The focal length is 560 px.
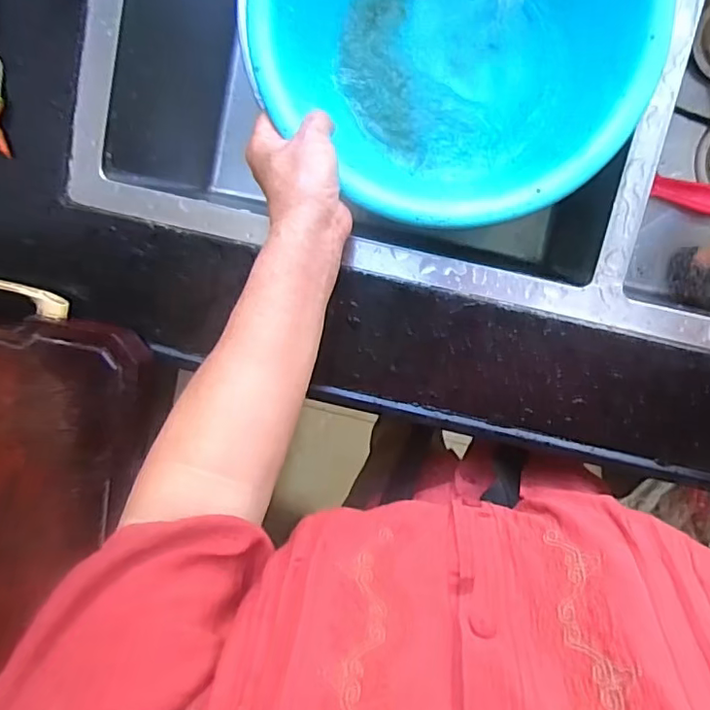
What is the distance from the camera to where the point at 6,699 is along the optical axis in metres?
0.286

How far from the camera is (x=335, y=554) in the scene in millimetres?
312

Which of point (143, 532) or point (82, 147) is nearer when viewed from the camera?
point (143, 532)

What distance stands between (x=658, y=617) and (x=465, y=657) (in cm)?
8.5

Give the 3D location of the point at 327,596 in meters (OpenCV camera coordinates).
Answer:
(-0.011, 0.116, 0.287)

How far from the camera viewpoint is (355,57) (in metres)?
0.479

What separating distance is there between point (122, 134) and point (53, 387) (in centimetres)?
21.1

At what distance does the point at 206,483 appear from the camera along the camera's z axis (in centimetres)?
35.6

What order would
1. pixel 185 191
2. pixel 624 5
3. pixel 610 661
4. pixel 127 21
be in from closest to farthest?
pixel 610 661 < pixel 624 5 < pixel 127 21 < pixel 185 191

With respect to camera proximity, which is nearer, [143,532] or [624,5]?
[143,532]

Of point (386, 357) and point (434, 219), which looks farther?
point (386, 357)

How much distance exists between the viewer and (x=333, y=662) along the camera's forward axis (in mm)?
257

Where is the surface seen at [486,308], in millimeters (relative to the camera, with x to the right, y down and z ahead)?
(105, -38, 431)

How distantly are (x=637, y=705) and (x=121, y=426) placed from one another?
1.305 ft

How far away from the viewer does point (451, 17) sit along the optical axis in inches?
18.45

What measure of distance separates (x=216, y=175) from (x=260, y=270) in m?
0.315

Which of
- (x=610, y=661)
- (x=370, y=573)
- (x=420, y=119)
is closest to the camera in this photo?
(x=610, y=661)

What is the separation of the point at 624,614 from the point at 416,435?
1.231ft

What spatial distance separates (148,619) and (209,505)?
0.074 meters

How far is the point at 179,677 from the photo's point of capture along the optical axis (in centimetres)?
27.0

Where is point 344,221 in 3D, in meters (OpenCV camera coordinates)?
(-0.006, -0.096, 0.397)

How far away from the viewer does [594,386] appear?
0.430 meters

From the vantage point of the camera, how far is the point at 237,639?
0.280 m
